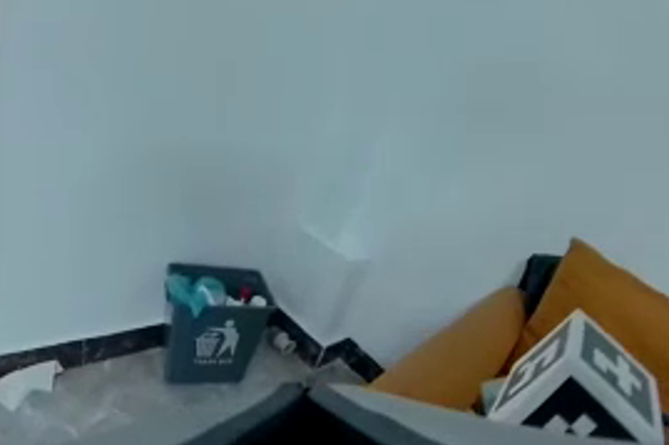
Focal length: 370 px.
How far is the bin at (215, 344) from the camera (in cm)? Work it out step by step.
True span ≈ 25.1 cm
Edges: (169, 322), (264, 327)
Span in pixels = sqrt((264 - 169)^2 + (327 - 322)^2) = 95 px
Depth = focal length * true span / span in pixels = 370 * 25.1 / 95 = 97.8 cm
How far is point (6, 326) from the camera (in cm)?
71.1
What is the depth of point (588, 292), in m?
0.615
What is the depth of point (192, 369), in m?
0.966
